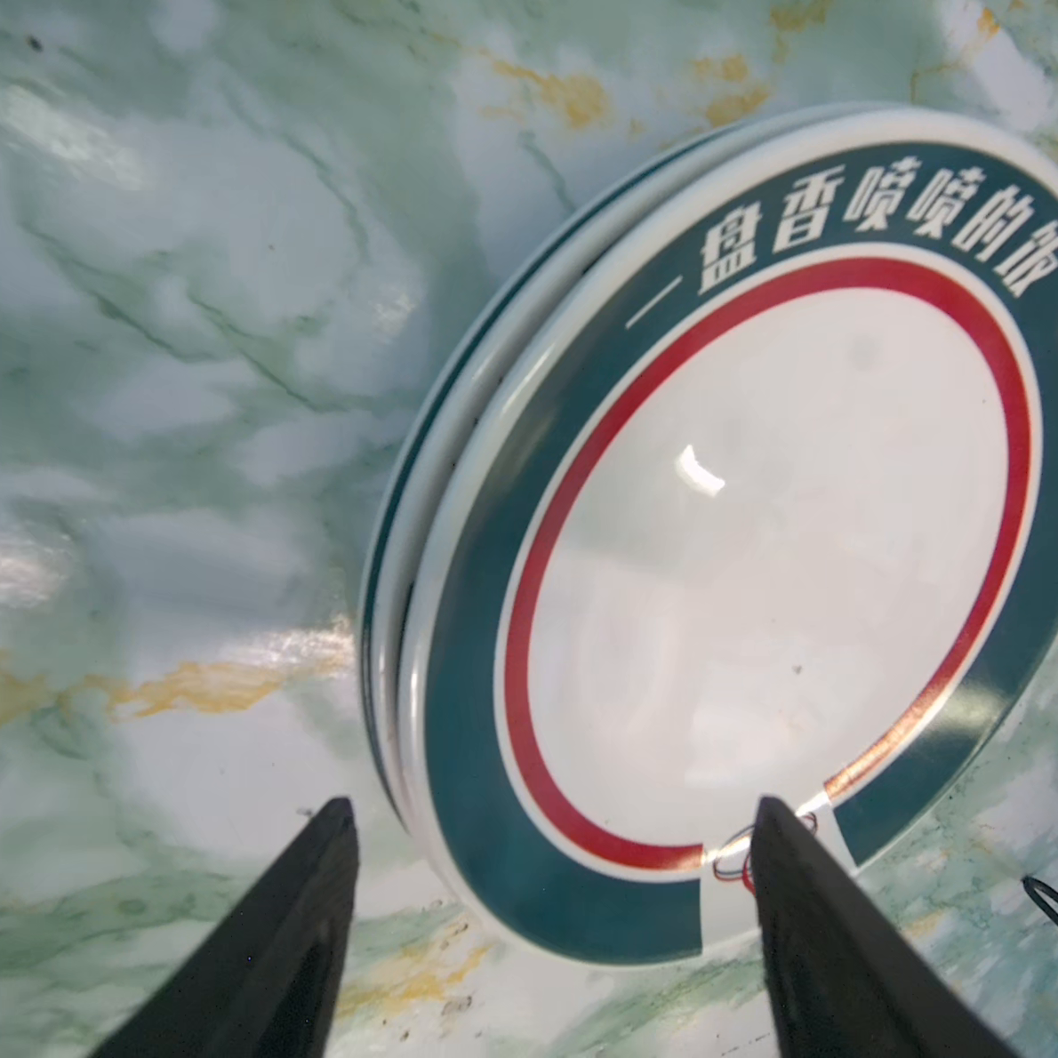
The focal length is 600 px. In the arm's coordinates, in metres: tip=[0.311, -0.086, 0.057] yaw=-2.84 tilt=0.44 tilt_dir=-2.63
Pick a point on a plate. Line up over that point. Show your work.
Plate: at (759, 541)
Spot straight below the gripper: (494, 733)
Offset right in the picture ≈ 0.070 m
Offset up in the picture ≈ 0.020 m
Picture right, in the arm's axes = (cos(yaw), sin(yaw)) = (cos(-2.84), sin(-2.84)) = (-0.955, -0.297)
Picture up, in the arm's axes = (-sin(yaw), cos(yaw)) = (0.297, -0.955)
Move = offset right * picture right + offset up * picture up = 0.070 * (-0.955, -0.297) + 0.020 * (0.297, -0.955) = (-0.061, -0.040) m
New position = tip + move = (0.311, -0.086) + (-0.061, -0.040) = (0.250, -0.126) m
Length of the move = sqrt((-0.061)^2 + (-0.040)^2) = 0.073 m
Lined up already (within 0.02 m)? 0.073 >= 0.02, so no
